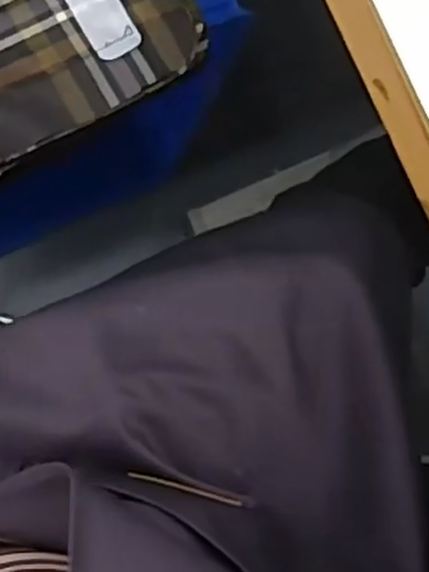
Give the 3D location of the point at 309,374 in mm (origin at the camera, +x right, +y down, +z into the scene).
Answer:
(61, 58, 512)

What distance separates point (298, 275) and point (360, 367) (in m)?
0.078

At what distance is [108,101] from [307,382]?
0.232 m

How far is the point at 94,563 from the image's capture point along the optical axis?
23.8 cm

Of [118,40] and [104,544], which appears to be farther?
[118,40]

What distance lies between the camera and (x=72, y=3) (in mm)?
449

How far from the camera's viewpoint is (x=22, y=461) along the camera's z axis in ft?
1.420

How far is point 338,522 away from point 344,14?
336mm

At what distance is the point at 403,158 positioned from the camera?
37.9 cm

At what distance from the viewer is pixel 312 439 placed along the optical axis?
0.520 meters

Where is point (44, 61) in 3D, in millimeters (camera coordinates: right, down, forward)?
(-109, -144, 437)

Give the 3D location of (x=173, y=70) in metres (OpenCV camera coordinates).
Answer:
(-0.028, -0.142, 0.462)

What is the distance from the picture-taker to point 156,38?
456 millimetres

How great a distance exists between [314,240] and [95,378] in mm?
191

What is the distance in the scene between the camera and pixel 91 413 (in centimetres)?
43.9

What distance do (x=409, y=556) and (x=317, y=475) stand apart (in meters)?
0.075

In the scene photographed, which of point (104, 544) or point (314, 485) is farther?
point (314, 485)

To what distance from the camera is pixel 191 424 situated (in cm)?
47.1

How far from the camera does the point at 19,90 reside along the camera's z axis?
1.382 feet

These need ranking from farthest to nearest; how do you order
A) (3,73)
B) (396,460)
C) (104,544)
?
(396,460) > (3,73) > (104,544)

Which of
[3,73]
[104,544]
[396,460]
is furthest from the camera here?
[396,460]
